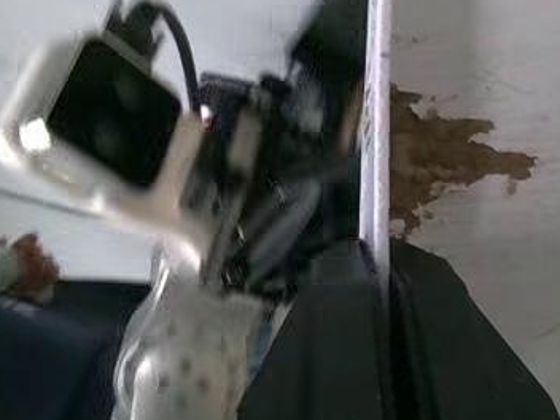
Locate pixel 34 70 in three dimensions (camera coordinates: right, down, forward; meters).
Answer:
(-0.072, -0.041, 0.188)

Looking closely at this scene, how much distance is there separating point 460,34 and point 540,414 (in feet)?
0.262

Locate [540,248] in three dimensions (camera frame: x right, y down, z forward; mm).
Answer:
(48, 7, 114)

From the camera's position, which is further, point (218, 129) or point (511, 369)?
point (218, 129)

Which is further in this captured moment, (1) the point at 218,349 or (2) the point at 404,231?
(1) the point at 218,349

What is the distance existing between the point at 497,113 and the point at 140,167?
0.112 metres

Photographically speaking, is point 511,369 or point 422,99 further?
point 422,99

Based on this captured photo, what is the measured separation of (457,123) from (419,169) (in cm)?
1.2

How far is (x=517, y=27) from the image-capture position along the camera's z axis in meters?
0.121

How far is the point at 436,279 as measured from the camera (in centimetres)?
7.9

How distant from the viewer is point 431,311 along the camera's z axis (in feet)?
0.241

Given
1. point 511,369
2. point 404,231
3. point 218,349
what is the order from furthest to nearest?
point 218,349 → point 404,231 → point 511,369

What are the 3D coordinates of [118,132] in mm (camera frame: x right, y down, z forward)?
(-48, -23, 191)

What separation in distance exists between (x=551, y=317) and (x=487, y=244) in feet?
0.059

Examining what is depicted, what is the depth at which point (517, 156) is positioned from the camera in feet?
0.381

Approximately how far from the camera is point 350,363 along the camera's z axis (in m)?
0.067

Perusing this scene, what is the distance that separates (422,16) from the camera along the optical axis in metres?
0.120

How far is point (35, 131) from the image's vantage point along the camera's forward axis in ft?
0.595

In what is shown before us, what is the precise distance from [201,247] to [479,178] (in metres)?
0.123

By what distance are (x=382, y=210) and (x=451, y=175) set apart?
1.11 inches

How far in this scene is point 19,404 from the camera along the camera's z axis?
0.893 meters

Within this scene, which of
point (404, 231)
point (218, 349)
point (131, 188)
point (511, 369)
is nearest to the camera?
point (511, 369)

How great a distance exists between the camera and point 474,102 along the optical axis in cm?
11.8
